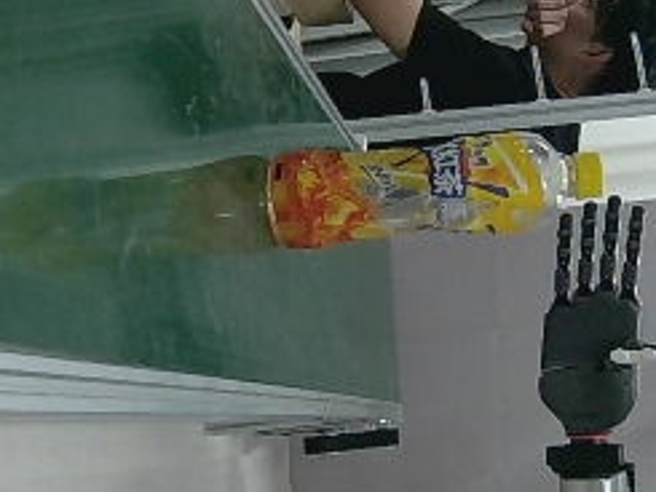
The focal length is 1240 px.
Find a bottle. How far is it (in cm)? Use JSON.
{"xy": [488, 183], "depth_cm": 87.3}
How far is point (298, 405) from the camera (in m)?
0.865
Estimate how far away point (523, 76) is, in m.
2.000
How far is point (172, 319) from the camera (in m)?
0.571
